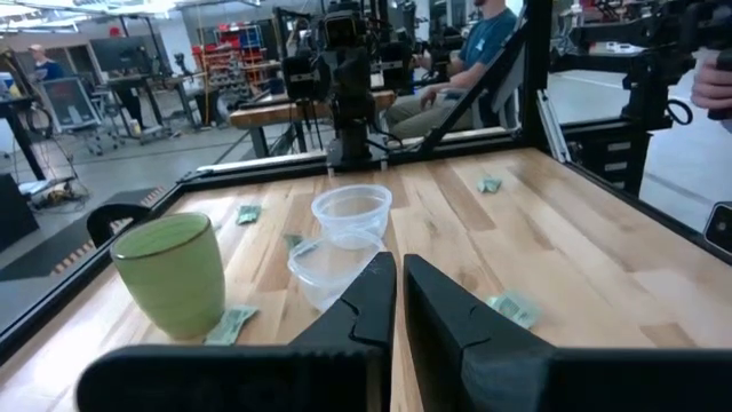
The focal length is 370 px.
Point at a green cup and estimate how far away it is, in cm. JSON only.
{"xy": [166, 256], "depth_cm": 32.7}
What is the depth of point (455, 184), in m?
0.65
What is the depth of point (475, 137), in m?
0.81
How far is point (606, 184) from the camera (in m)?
0.56
